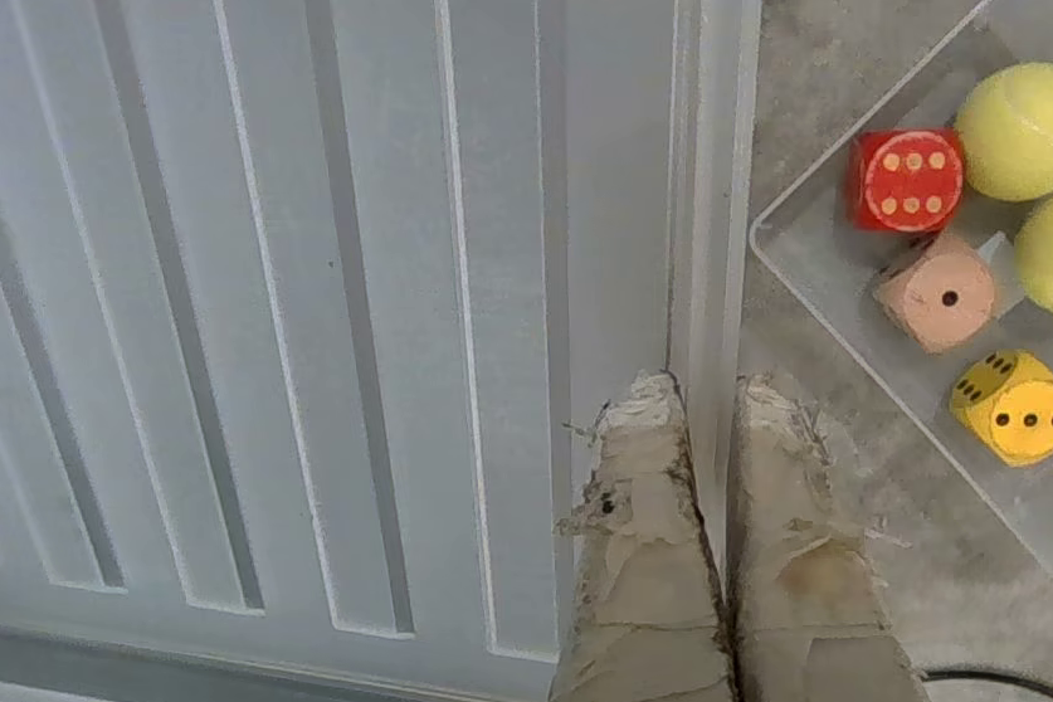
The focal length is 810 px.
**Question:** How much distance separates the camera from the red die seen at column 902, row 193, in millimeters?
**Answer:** 395

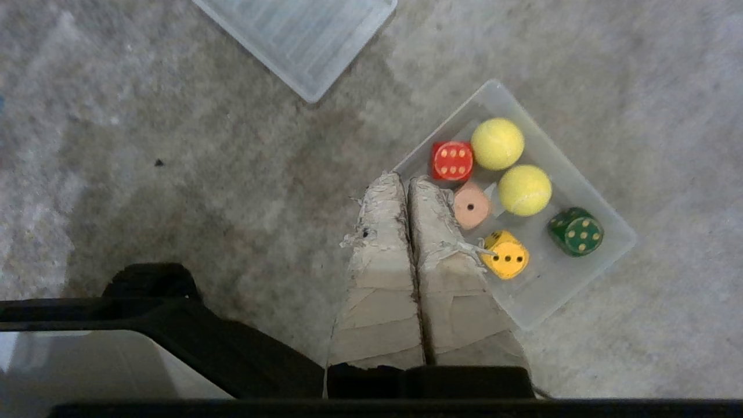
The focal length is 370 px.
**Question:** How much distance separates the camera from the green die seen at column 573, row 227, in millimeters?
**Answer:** 461

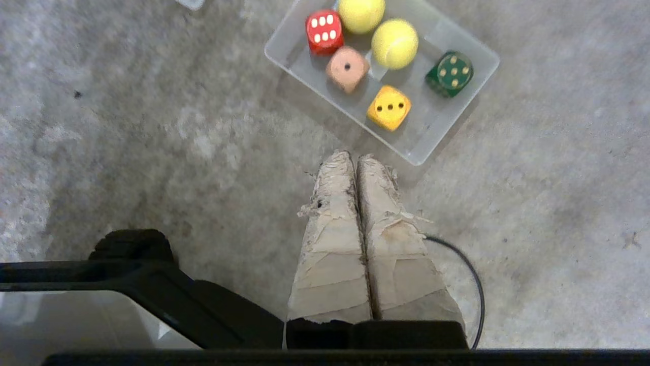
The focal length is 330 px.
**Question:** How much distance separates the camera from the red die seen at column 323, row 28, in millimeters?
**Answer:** 444

